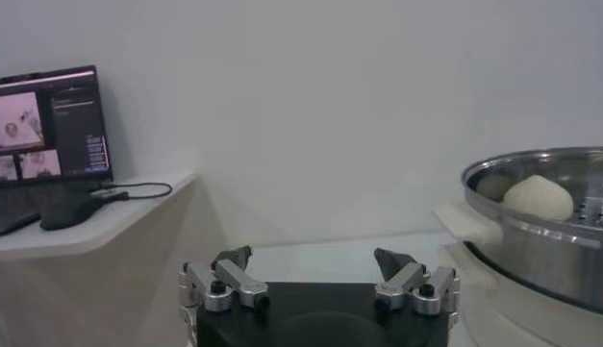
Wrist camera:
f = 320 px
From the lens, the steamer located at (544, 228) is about 27.3 cm away.
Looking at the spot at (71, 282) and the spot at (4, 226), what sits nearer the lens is the spot at (4, 226).
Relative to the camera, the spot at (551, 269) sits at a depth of 27.6 cm.
